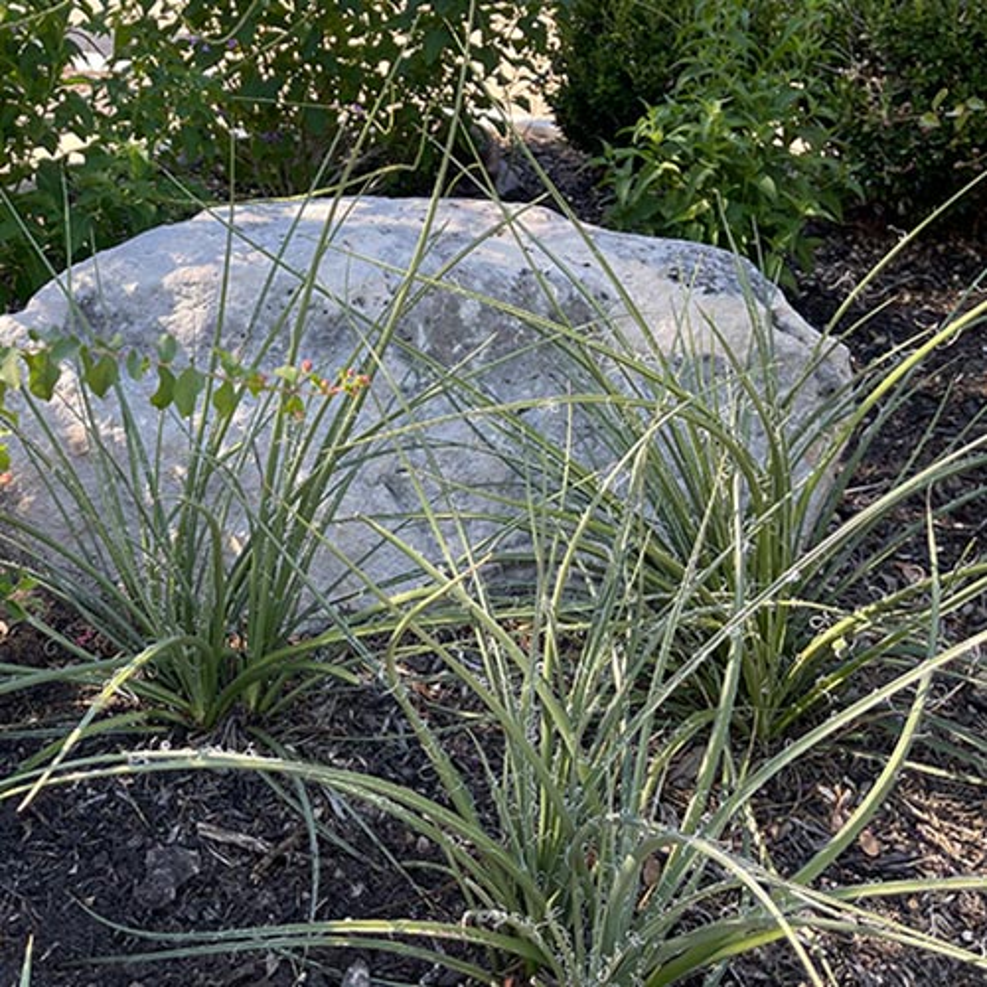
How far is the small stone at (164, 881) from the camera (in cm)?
222.3
